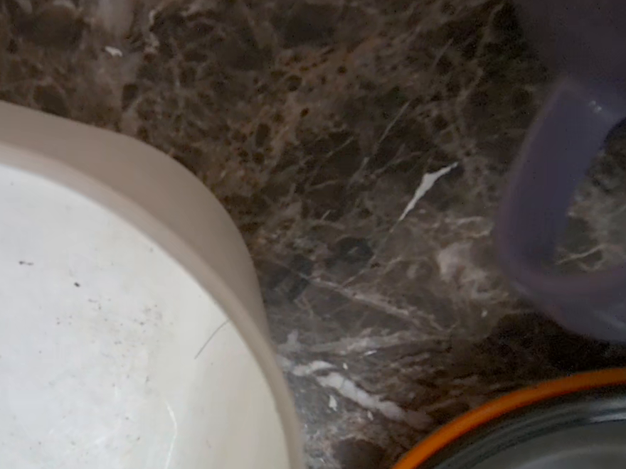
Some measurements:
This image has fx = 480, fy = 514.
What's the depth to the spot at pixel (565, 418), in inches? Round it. 5 inches
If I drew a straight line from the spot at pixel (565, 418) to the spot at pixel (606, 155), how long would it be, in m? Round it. 0.06 metres
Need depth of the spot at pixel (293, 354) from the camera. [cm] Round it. 15 centimetres
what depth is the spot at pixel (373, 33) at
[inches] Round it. 5 inches
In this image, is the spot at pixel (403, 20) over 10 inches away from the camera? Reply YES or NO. NO
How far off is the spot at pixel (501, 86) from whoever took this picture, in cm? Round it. 14 centimetres
